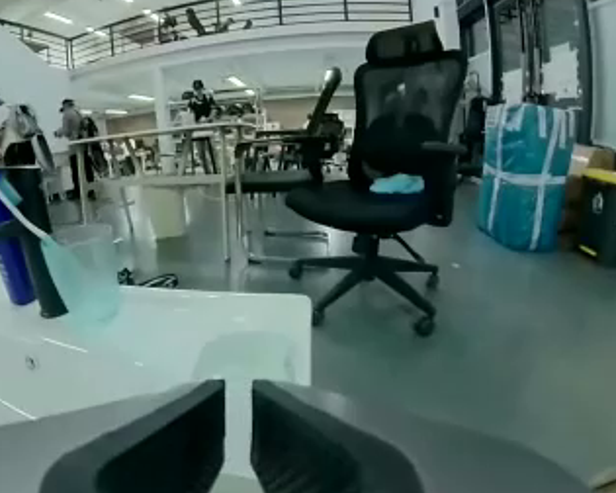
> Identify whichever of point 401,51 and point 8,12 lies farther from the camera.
Point 8,12.
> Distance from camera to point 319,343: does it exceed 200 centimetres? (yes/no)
No.
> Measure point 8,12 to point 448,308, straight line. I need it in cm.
Roughly 962 centimetres.
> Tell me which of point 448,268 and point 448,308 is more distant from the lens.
Point 448,268.
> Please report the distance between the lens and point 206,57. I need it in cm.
Roughly 451 centimetres.
